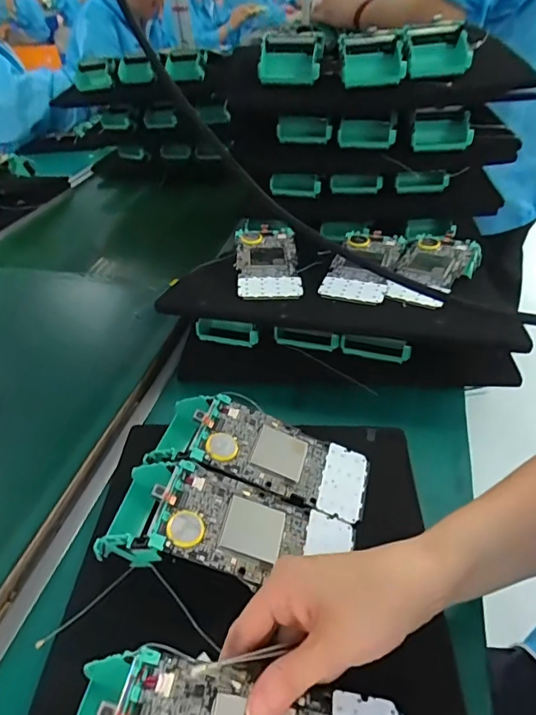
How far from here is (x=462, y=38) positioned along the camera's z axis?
57.3 cm

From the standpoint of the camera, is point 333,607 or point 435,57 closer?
point 333,607

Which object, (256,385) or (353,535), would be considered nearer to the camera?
(353,535)

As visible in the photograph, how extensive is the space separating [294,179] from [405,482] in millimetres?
428

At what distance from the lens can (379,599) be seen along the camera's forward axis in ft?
0.832

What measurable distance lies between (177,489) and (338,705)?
16.1 cm

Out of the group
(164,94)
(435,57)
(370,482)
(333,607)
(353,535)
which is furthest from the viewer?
(164,94)

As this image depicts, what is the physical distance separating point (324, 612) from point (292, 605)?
1.6 cm

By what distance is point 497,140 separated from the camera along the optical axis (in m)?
0.613

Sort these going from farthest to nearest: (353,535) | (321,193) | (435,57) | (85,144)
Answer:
(85,144), (321,193), (435,57), (353,535)

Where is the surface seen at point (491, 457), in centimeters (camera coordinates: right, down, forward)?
(68.3, 30.7, 148.7)

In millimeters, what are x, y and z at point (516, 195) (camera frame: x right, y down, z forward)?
(556, -362, 1087)

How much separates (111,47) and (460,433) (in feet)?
6.694

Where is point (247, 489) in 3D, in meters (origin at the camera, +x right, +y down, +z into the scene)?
(-0.015, 0.097, 0.356)

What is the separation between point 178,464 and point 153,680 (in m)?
0.141

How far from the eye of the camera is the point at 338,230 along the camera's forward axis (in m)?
0.710

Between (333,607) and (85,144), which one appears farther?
(85,144)

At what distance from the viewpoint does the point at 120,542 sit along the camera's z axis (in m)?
0.322

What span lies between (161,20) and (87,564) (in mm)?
2202

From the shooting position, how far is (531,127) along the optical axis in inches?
41.08

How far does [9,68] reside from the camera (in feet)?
4.041

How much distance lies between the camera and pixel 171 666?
0.822 ft

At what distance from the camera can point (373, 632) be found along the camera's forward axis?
0.247 metres
